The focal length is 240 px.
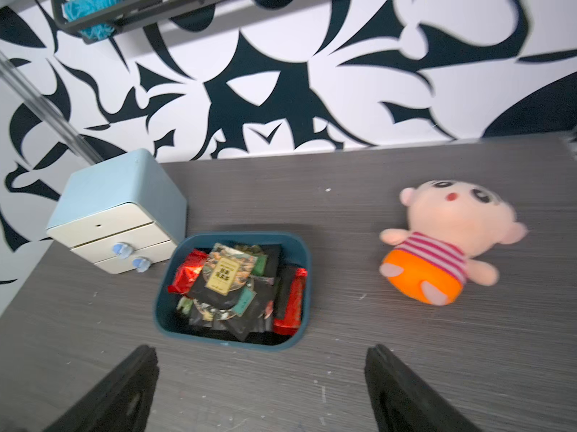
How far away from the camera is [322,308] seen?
38.2 cm

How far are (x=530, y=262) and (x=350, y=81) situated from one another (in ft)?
1.284

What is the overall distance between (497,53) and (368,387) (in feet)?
1.767

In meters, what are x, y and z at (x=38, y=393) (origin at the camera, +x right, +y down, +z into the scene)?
(-0.448, 0.297, 0.391)

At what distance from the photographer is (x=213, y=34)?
459 millimetres

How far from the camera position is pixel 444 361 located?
320 millimetres

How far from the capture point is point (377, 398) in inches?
3.50

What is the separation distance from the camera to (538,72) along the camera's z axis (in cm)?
43.0

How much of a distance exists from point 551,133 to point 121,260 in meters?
0.839

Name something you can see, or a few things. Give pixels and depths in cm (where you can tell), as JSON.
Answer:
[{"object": "box", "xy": [223, 338]}, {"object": "tea bags", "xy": [223, 275], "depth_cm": 36.8}, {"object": "plush doll", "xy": [445, 247], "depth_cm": 33.2}]

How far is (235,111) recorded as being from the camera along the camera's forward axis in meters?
0.570

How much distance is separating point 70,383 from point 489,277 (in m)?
0.654

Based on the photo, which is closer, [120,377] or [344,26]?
[120,377]

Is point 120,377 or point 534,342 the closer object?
point 120,377

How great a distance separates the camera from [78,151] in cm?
67.9

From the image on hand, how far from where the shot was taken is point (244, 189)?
0.574 meters

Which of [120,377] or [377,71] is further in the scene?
[377,71]

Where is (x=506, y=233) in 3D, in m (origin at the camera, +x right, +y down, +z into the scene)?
(0.262, 0.020, 0.318)
